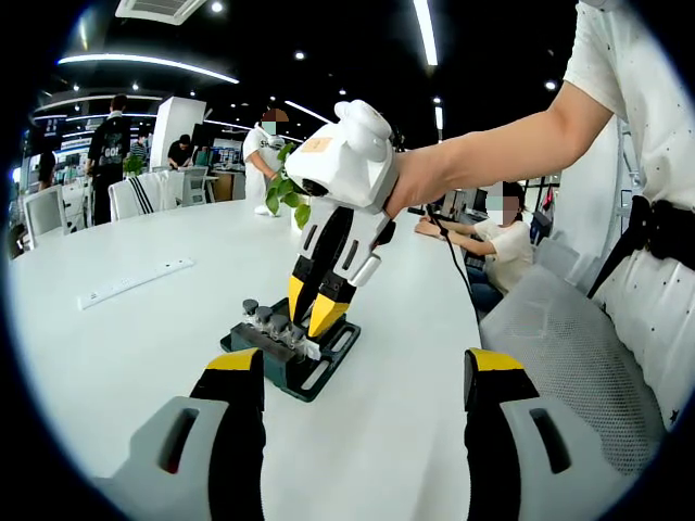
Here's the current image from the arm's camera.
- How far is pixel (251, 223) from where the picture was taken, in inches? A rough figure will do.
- 30 inches
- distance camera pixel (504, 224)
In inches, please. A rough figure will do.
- 41 inches
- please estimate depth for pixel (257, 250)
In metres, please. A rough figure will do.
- 0.55 metres
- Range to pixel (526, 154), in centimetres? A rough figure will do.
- 17 centimetres
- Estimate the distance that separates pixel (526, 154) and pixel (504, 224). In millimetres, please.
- 1075 millimetres
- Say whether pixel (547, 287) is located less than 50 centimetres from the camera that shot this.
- yes
